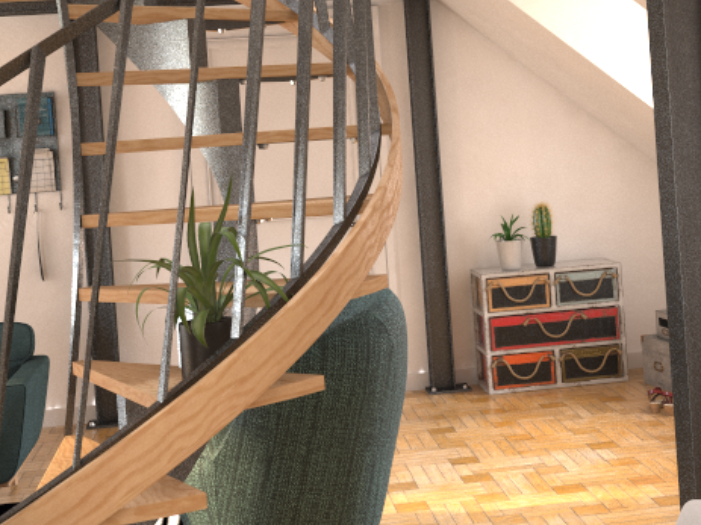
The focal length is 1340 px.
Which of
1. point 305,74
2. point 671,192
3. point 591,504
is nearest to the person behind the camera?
point 671,192

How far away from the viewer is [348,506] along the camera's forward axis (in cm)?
478

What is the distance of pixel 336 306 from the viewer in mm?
3725

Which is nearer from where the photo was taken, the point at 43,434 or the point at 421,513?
the point at 421,513

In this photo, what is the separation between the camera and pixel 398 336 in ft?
15.9

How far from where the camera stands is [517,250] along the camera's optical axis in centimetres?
774

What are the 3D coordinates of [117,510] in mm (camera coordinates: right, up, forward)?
(-561, -597, 3379)

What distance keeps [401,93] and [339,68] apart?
4076 mm

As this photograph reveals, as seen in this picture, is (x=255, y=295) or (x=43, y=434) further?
(x=43, y=434)

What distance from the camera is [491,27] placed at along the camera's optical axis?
24.9ft

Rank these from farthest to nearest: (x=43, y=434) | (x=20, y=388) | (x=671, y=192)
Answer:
1. (x=43, y=434)
2. (x=20, y=388)
3. (x=671, y=192)

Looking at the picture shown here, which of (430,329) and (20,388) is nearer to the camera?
(20,388)

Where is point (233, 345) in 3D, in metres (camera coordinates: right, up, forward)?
(-0.30, -0.21, 3.55)

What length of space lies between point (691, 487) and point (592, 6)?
3934 mm

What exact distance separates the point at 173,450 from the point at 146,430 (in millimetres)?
88

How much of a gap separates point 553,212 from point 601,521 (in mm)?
3204

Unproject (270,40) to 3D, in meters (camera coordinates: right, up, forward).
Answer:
(-0.47, 1.30, 7.84)

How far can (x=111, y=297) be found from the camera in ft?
13.9

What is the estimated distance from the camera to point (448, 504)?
559cm

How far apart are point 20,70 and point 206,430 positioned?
3.29 ft

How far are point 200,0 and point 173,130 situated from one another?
14.6 ft

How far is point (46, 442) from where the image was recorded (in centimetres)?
750

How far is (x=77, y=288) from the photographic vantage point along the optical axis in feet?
14.2
